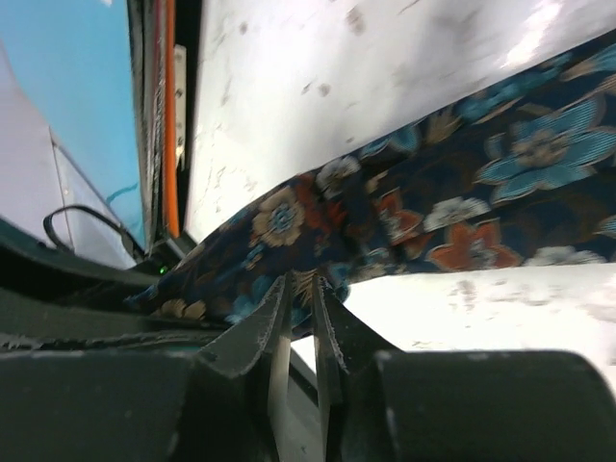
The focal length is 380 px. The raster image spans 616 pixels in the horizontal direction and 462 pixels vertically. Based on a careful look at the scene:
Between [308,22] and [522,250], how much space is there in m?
0.136

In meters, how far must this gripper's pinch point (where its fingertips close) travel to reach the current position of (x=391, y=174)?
0.060

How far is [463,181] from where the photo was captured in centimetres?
14.1

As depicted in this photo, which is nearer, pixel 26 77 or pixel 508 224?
pixel 508 224

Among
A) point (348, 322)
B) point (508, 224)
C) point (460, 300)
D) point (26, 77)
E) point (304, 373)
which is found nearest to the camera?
point (348, 322)

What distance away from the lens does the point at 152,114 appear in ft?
0.802

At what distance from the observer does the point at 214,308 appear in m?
0.147

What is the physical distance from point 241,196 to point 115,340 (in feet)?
0.521

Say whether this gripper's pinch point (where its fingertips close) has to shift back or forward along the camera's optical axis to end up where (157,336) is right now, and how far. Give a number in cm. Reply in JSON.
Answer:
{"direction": "back", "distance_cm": 2.2}

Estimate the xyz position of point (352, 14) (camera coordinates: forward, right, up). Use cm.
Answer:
(15.8, 2.0, 9.2)

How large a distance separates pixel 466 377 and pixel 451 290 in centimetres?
15.1

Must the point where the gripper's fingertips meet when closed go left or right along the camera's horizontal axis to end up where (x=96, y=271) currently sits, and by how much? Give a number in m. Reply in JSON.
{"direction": "left", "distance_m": 0.076}

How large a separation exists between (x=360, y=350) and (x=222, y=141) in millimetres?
207

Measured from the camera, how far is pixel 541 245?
132 millimetres

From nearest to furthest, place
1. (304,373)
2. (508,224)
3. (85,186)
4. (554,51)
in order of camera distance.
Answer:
(554,51), (508,224), (304,373), (85,186)

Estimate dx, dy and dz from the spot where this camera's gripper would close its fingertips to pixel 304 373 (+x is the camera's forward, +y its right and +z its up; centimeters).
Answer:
(14.1, 0.1, -8.9)

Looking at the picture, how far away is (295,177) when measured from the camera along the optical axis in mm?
170

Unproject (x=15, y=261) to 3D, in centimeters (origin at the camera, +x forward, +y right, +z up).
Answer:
(12.1, -9.4, -1.0)

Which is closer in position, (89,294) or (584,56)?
(584,56)

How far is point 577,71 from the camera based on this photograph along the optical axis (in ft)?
0.366

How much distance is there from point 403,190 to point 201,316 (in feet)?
0.317

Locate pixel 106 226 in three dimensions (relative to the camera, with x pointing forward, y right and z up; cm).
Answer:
(48.1, -25.7, 0.7)

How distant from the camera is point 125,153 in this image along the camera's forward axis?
0.901ft

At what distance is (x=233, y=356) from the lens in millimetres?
75

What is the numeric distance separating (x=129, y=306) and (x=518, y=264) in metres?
0.149

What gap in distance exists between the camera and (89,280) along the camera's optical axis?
0.137 meters

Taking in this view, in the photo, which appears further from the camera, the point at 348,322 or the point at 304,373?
the point at 304,373
